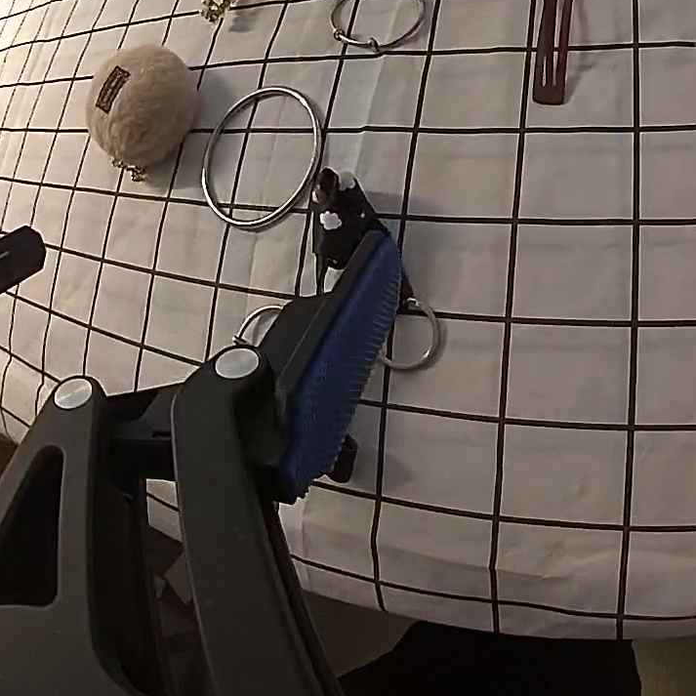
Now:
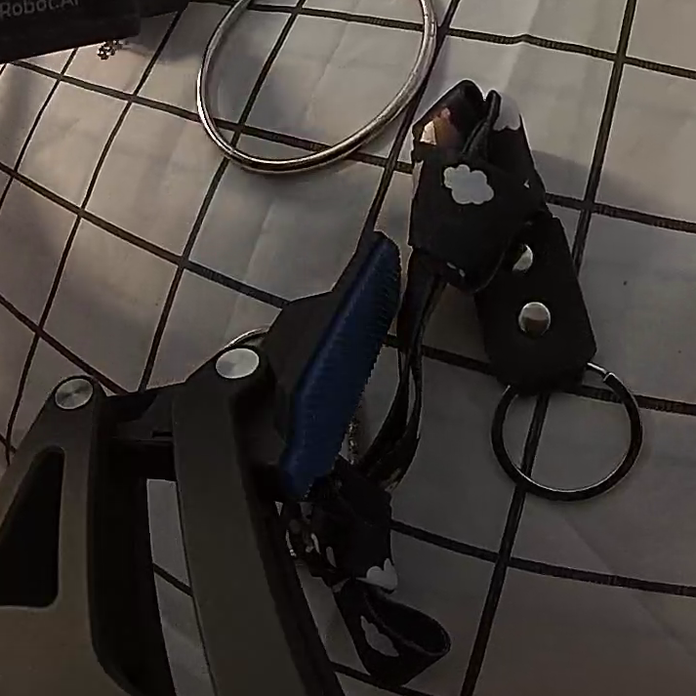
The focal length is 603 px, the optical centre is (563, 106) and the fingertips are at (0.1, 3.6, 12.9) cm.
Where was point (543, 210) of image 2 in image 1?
[376, 224]
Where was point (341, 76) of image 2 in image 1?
[277, 167]
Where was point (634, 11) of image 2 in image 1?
[424, 97]
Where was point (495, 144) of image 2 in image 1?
[340, 198]
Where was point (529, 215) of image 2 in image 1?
[366, 229]
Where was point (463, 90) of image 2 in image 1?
[325, 173]
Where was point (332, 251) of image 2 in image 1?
[288, 262]
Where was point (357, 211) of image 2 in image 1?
[298, 238]
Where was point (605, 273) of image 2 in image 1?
[415, 252]
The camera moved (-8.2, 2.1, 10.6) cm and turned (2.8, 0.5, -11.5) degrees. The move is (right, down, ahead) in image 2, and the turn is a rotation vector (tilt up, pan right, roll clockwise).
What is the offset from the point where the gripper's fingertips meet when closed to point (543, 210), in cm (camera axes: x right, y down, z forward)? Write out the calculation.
Match in image 1: (376, 224)
Lens distortion: too large to triangulate
Estimated depth ≈ 11.8 cm
Right of the camera = (x - centre x) × depth / focal length = (543 - 563) × 11.8 / 603 = -0.4 cm
Down from the camera = (y - centre y) × depth / focal length = (210 - 106) × 11.8 / 603 = 2.0 cm
From the fingertips = (right, down, depth) - fingertips = (-0.4, 2.0, 11.8) - (0.1, 3.6, 12.9) = (-0.5, -1.6, -1.1) cm
Would the fingertips close on that exact spot? no
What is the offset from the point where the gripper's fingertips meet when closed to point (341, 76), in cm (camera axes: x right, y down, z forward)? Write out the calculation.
Match in image 1: (277, 167)
Lens distortion: too large to triangulate
Estimated depth ≈ 14.9 cm
Right of the camera ≈ -5.8 cm
Down from the camera ≈ -0.8 cm
From the fingertips = (right, down, depth) - fingertips = (-5.8, -0.8, 14.9) - (0.1, 3.6, 12.9) = (-5.9, -4.4, 2.0) cm
Would the fingertips close on that exact spot? no
